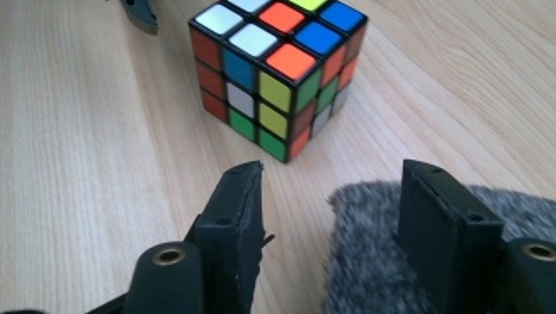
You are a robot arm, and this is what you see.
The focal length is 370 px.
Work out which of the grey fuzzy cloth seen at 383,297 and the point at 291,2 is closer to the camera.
grey fuzzy cloth seen at 383,297
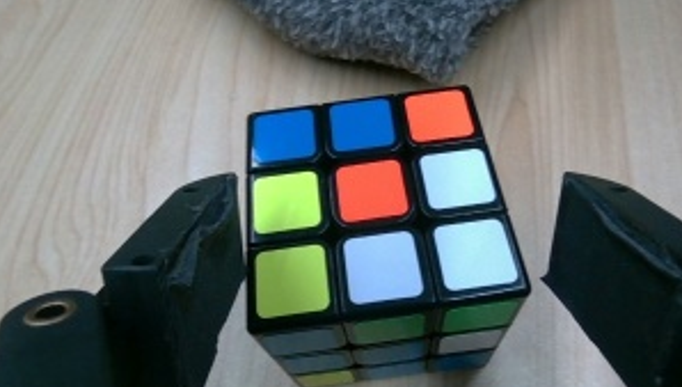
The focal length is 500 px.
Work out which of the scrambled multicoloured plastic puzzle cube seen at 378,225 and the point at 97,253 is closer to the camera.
scrambled multicoloured plastic puzzle cube seen at 378,225
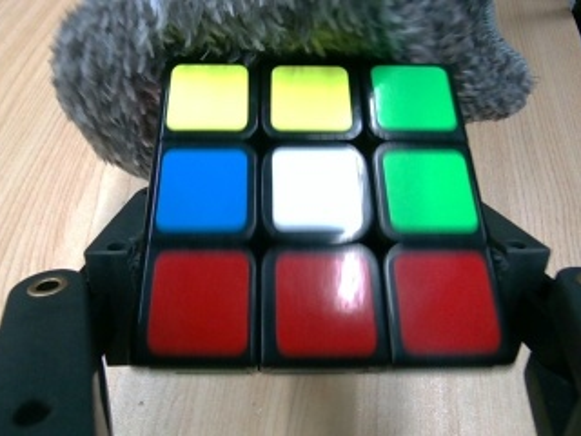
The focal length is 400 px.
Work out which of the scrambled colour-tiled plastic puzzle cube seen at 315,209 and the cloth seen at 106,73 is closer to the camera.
scrambled colour-tiled plastic puzzle cube
